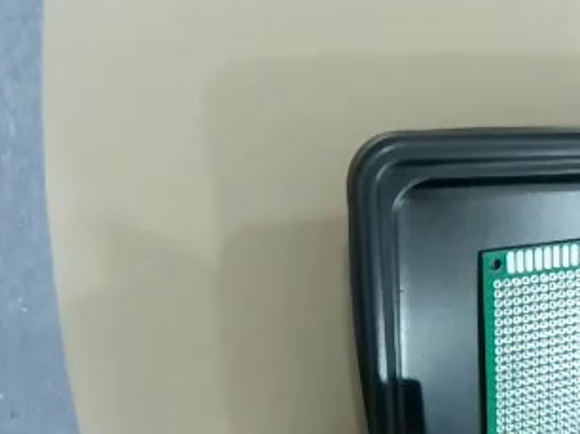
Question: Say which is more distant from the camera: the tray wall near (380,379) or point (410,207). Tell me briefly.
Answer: Point (410,207) is deeper.

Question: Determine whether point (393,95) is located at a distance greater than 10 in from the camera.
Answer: Nope.

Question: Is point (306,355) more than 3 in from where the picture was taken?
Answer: Yep.

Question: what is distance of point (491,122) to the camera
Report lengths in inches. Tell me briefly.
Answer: Roughly 6.2 in from the viewpoint.

